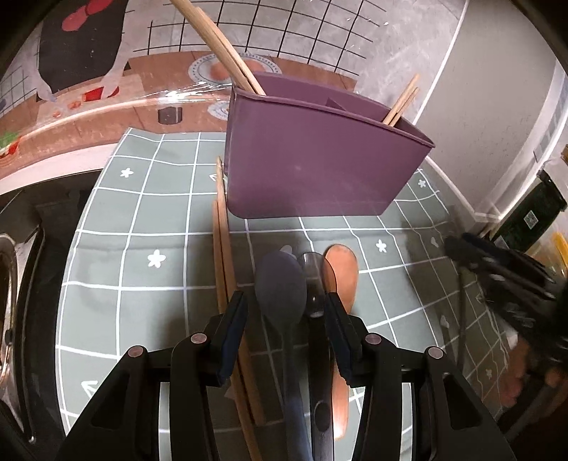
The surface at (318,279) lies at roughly 15.3 cm from the camera.
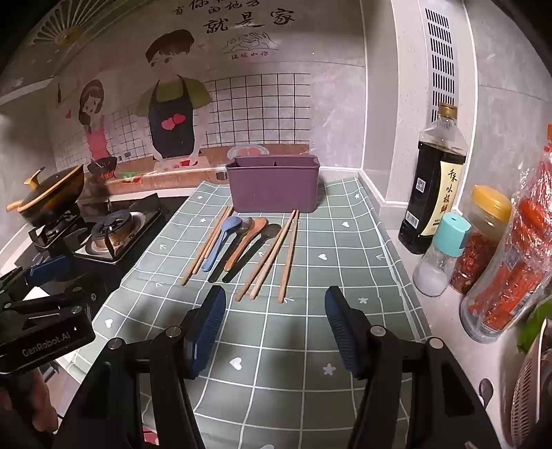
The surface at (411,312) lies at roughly 22.3 cm from the camera.
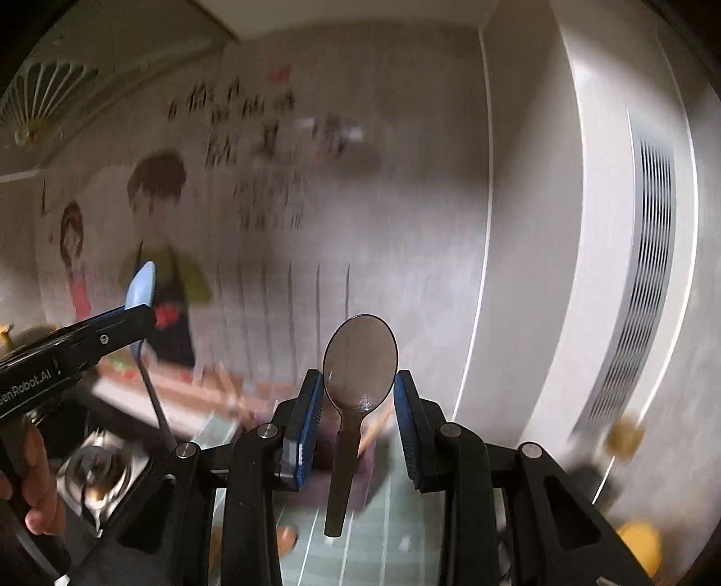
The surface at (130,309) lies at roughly 11.6 cm from the camera.
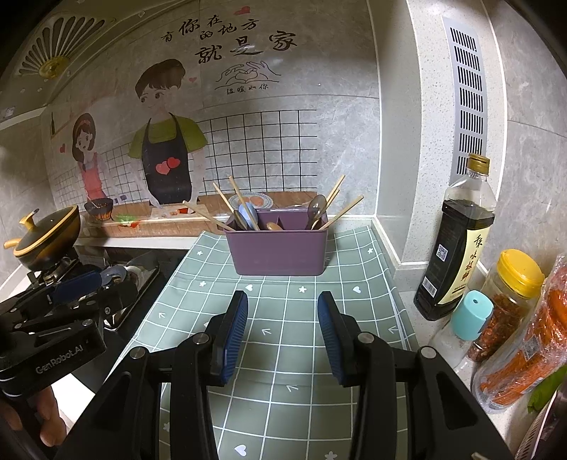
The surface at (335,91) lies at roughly 37.7 cm from the camera.
